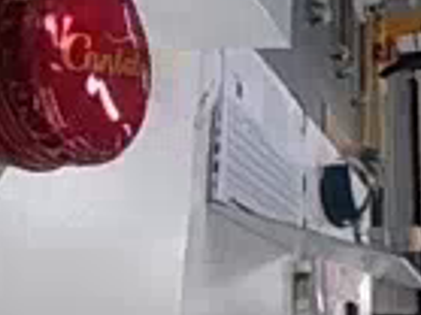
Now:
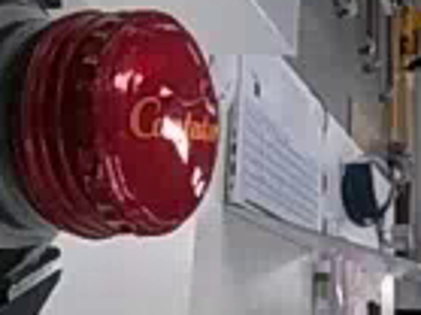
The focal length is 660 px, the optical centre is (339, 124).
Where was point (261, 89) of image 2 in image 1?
[244, 90]
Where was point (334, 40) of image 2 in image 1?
[309, 47]
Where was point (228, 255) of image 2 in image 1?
[211, 253]
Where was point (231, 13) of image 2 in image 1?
[228, 4]
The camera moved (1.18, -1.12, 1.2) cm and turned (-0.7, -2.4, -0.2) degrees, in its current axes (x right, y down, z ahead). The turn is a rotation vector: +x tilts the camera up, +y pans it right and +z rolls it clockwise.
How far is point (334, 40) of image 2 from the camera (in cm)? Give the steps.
Same point in image 1: (309, 47)
Lens distortion: small
Without the rotation = (309, 47) rotated by (0.7, 2.4, 0.2) degrees = (337, 39)
Shift in x = 337 − 334 = 3 px, too small to triangulate
Estimated depth ≈ 416.7 cm
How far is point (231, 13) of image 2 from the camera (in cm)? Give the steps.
Same point in image 1: (228, 4)
Lens distortion: small
Without the rotation = (228, 4) rotated by (0.7, 2.4, 0.2) degrees = (256, -4)
Shift in x = 256 − 231 = 25 px
Pixels from centre = 256 − 339 = -83 px
Depth = (focal length × move right − pixels from centre × move ahead) / shift = (660 × 1.18 − (-83) × 1.2) / 25 = (778.8 − (-99.6)) / 25 = 878.4 / 25 = 35.1 cm
